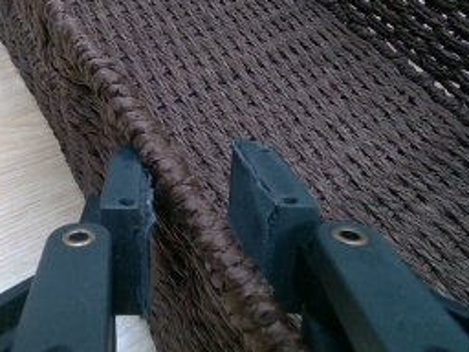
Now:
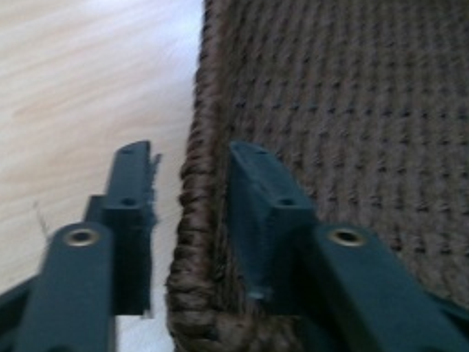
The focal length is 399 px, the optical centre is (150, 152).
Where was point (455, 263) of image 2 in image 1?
hidden
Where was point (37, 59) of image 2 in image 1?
out of view
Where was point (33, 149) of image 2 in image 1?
out of view
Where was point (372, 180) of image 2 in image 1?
hidden
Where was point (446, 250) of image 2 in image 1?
hidden
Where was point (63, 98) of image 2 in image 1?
out of view
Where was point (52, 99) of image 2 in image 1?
out of view
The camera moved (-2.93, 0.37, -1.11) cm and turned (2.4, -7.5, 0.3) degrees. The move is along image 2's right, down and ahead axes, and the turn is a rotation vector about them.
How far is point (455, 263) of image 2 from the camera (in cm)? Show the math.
Same point in image 1: hidden, so can't triangulate
Depth by eye ~ 19.2 cm
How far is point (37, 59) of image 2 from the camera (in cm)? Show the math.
Same point in image 1: out of view, so can't triangulate
Depth by eye ~ 32.7 cm
